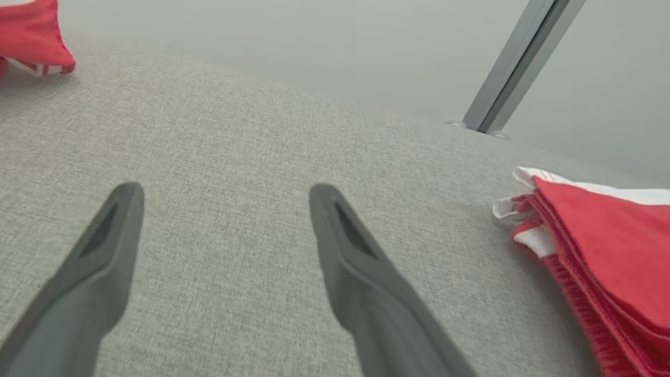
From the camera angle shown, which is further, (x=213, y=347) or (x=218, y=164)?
(x=218, y=164)

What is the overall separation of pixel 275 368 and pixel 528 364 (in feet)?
0.372

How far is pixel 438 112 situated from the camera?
71.7cm

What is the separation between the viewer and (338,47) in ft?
2.166

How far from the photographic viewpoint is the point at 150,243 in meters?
0.198

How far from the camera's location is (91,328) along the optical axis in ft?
0.223

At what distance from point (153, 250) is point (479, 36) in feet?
1.911

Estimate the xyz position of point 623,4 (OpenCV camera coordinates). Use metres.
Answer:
(0.362, -0.235, 0.621)

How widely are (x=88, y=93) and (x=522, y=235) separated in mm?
284

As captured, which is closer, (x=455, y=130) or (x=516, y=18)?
(x=455, y=130)

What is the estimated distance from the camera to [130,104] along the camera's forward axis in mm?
287

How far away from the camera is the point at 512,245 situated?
28.0 centimetres

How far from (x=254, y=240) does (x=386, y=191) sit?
0.331 ft

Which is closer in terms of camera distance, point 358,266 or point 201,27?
point 358,266

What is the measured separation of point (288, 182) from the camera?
0.265m

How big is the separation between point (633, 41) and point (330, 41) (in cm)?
39.4

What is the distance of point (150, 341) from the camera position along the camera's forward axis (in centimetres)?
16.5

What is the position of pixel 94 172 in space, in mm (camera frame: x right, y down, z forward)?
(-130, -8, 223)

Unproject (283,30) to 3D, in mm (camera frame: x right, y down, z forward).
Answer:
(-74, -234, 646)

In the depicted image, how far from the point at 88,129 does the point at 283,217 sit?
0.440 ft

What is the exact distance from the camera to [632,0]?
0.618 metres

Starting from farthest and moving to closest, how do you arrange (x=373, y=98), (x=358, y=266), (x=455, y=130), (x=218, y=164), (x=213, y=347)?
(x=373, y=98) → (x=455, y=130) → (x=218, y=164) → (x=213, y=347) → (x=358, y=266)

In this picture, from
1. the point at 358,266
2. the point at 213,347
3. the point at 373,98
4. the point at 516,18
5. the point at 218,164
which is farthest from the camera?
the point at 373,98
